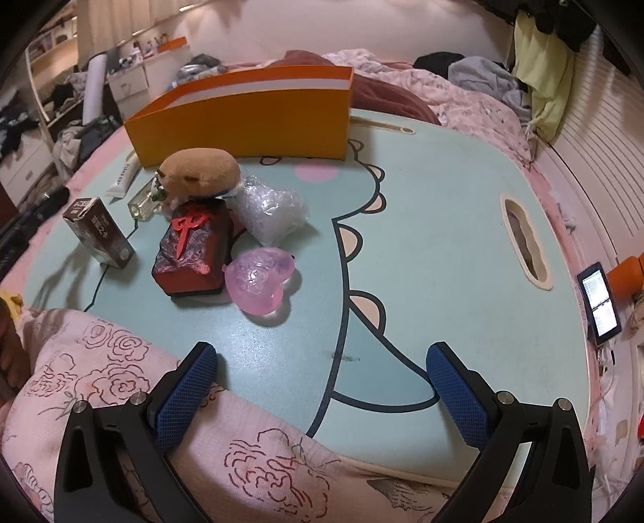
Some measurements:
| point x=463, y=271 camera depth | 13.8 centimeters |
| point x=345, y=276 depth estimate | 13.7 centimeters |
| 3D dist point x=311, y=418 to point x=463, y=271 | 12.2 centimeters |
